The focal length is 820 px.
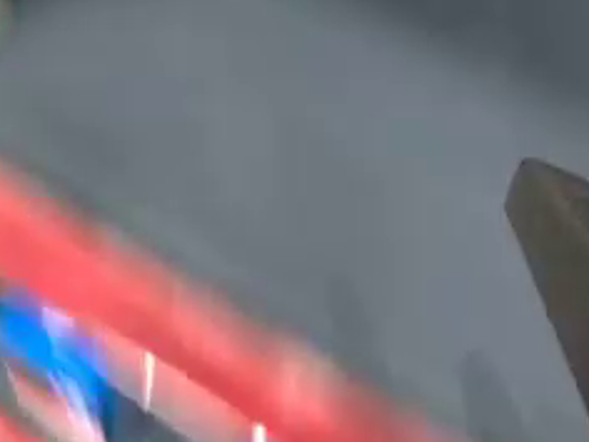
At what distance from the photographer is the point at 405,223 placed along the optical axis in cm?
30.7

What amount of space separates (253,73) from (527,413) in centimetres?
16.7

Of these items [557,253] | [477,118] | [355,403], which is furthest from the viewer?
[477,118]

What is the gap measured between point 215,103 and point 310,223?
68mm

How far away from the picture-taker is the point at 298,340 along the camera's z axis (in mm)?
275

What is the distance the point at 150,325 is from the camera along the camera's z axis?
0.899 feet

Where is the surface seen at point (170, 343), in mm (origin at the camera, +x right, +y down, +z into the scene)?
(-42, 41, 273)

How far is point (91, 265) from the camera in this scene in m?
0.28

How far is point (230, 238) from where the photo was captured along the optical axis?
0.30m

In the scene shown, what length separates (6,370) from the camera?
59.9 centimetres

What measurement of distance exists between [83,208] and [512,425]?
0.16 m

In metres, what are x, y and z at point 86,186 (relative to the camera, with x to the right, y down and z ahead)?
(-0.079, -0.013, 0.304)

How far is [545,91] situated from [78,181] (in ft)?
0.63

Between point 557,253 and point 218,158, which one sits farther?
point 218,158

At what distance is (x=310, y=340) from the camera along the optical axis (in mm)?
275

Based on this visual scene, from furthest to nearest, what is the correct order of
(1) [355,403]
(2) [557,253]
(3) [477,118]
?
(3) [477,118] > (1) [355,403] > (2) [557,253]

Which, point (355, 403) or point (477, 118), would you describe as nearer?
point (355, 403)

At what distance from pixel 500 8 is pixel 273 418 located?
218mm

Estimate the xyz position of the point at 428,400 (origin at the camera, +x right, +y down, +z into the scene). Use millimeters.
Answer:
(40, 56, 267)

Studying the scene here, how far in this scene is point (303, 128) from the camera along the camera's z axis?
0.33 m

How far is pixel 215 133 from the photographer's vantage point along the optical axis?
1.064ft

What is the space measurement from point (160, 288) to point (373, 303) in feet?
0.23
